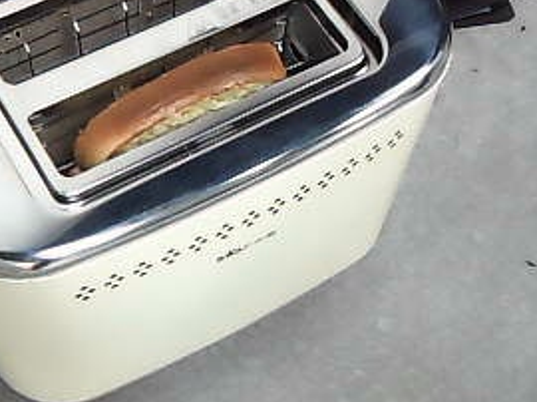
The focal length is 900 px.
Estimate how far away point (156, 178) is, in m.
0.36
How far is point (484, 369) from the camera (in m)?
0.53
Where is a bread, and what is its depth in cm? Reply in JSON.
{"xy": [217, 78], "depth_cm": 38.0}
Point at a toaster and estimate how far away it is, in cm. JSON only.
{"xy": [92, 277], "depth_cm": 37.0}
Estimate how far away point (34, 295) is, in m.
0.37
